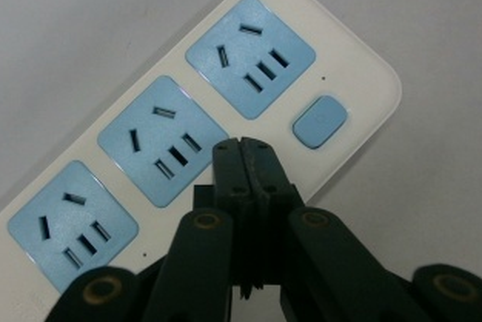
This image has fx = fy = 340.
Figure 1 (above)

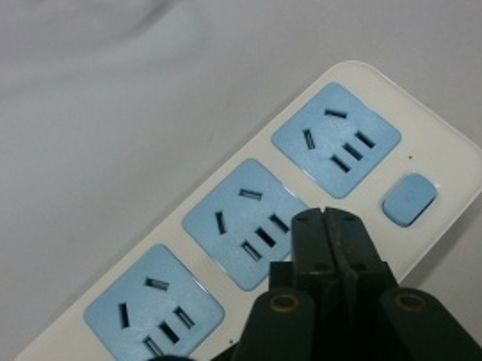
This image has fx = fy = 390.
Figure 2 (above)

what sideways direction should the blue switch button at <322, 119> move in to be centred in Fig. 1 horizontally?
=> left
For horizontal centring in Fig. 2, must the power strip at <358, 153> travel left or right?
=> left
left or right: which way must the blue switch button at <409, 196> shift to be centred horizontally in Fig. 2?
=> left
